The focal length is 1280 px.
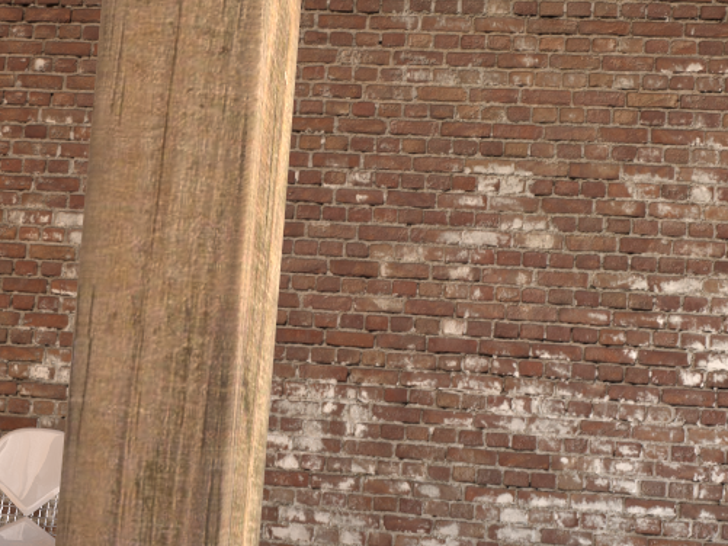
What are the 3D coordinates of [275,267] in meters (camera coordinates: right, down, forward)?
(-0.16, -0.01, 2.36)

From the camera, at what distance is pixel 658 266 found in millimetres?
4614

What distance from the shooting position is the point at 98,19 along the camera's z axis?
504cm

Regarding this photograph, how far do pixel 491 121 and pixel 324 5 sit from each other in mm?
782

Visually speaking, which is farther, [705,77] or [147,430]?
[705,77]

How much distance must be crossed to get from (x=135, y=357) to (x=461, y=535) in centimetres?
270

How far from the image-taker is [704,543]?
4.48m

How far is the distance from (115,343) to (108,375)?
5 centimetres

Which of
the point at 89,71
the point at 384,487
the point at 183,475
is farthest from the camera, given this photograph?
the point at 89,71

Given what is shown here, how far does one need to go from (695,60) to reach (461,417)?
1.54 meters

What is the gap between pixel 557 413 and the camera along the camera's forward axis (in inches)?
181

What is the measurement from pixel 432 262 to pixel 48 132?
1.59 m

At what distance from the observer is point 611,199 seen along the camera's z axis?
4.67 metres

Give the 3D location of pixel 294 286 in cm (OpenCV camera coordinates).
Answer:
(-26, 5, 479)

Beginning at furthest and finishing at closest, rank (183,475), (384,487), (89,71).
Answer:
(89,71)
(384,487)
(183,475)

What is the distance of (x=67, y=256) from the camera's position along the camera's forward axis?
16.2 feet

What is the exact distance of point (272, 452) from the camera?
15.5ft

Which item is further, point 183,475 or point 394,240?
point 394,240

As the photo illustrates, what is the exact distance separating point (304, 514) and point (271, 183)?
262 cm

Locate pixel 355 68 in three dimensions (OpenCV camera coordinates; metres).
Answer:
(-0.04, -0.76, 4.87)

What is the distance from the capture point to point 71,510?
6.92ft

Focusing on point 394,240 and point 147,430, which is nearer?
point 147,430

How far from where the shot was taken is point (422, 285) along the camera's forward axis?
4729mm
